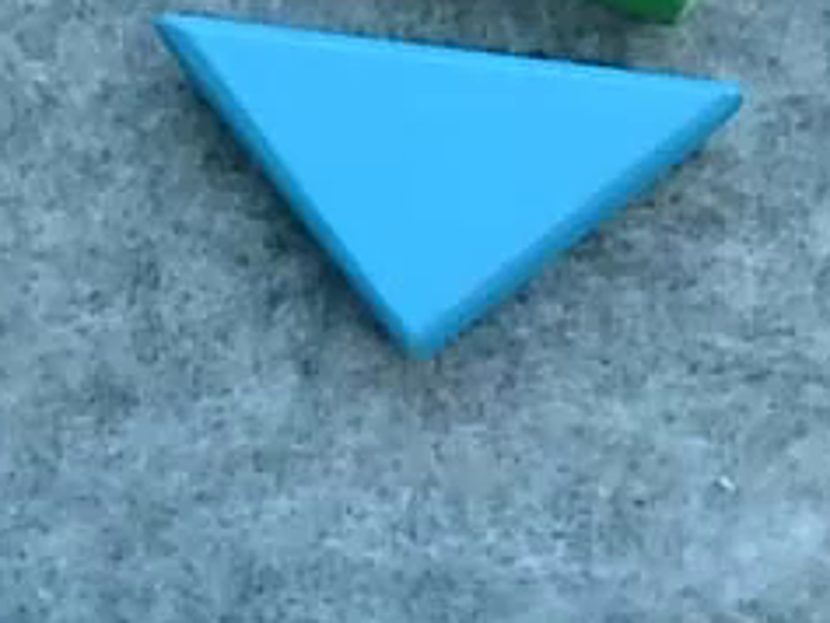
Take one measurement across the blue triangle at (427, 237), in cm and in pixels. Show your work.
Real size ≈ 2.4 cm
Edges: (414, 351), (451, 45)
Size in pixels = √((451 - 414)² + (351 - 45)²) = 308 px
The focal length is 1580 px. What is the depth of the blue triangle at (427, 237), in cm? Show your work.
Distance = focal length · real size / size in pixels = 1580 · 2.4 / 308 = 12.3 cm
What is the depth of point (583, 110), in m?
0.122
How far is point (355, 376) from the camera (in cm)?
12.9
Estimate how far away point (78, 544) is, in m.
0.127
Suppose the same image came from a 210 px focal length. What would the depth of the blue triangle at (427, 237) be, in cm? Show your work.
Distance = focal length · real size / size in pixels = 210 · 2.4 / 308 = 1.6 cm
